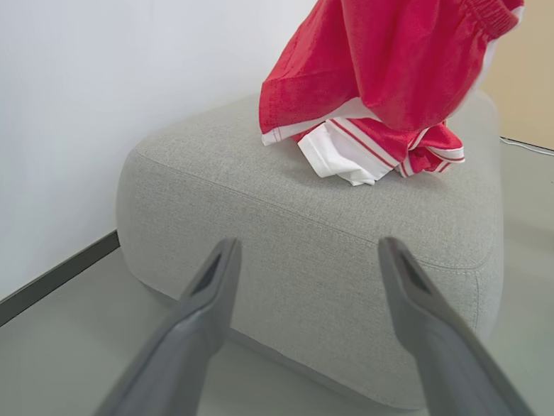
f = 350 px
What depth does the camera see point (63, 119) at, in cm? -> approximately 58.2 centimeters
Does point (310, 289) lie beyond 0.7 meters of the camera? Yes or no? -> no
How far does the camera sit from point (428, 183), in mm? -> approximately 405 millimeters
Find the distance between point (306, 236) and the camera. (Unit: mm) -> approximately 377 millimeters
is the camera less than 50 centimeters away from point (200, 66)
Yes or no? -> no
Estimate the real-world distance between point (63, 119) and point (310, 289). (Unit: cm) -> approximately 48.6 centimeters
